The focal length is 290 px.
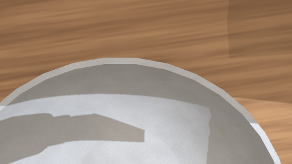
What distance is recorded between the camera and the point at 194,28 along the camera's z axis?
0.617ft

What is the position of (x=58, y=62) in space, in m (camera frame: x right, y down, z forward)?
(-0.058, -0.013, 0.194)

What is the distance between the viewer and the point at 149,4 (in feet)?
0.615

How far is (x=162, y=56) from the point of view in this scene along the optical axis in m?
0.191

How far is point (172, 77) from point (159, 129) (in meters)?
0.057

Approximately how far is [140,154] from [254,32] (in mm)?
113

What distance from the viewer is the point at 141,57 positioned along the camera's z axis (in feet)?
0.629

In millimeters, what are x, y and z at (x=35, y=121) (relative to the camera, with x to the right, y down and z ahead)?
(-63, 23, 169)

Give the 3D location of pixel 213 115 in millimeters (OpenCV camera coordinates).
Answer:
(39, 19, 163)

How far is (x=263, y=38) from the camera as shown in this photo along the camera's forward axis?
0.187m

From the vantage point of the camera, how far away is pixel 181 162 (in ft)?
0.638

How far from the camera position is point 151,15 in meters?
0.188

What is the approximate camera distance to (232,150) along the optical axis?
16.9 cm

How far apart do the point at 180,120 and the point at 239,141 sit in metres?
0.040

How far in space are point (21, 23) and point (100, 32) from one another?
5.2cm

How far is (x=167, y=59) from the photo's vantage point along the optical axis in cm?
19.1
